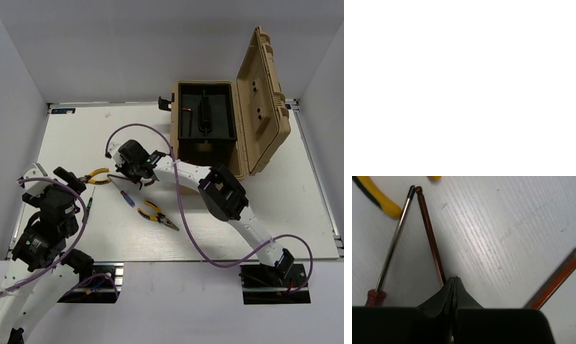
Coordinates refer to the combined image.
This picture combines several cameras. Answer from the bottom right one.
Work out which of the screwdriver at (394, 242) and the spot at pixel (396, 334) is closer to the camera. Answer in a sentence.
The spot at pixel (396, 334) is closer to the camera.
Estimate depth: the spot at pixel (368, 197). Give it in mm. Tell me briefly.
130 mm from the camera.
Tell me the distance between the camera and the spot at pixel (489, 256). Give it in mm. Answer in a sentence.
It's roughly 151 mm from the lens.
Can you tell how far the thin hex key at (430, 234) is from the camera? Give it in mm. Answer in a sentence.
It's 141 mm away.
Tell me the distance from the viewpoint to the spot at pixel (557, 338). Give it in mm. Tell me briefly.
Approximately 175 mm.
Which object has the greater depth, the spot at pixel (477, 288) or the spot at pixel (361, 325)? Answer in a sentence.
The farther one is the spot at pixel (477, 288).
